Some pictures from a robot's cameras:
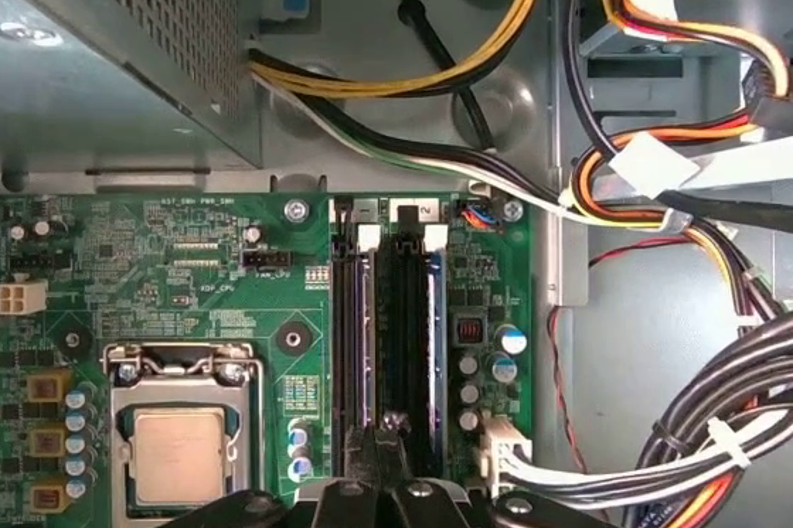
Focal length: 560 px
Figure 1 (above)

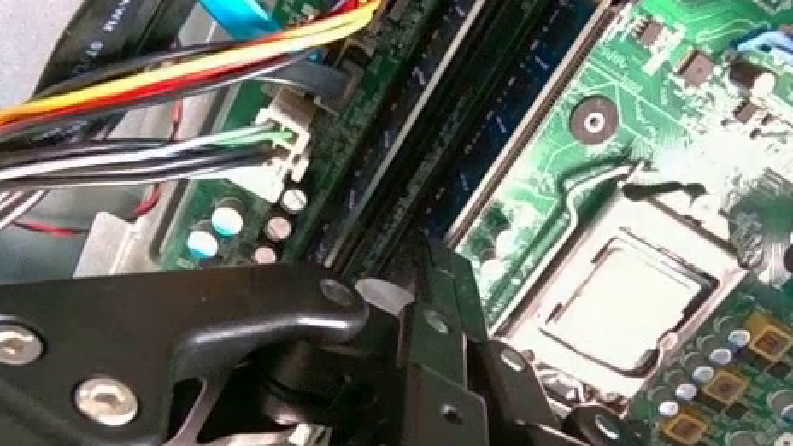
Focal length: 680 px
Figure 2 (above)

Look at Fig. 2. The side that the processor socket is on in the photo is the right.
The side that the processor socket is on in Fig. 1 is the left.
